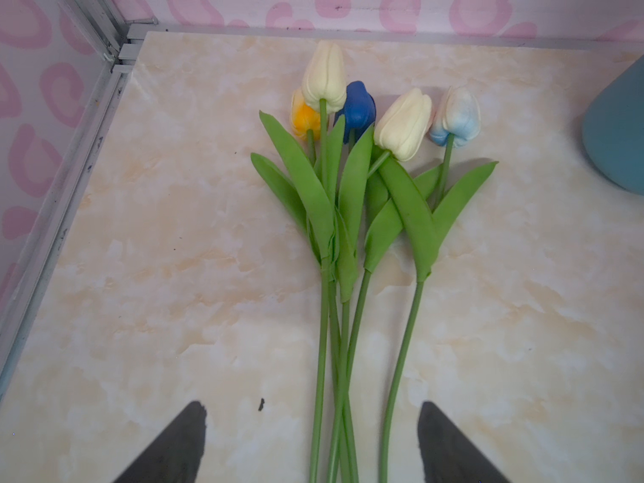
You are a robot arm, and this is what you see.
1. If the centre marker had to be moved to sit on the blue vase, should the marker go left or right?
right
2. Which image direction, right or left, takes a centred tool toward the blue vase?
right
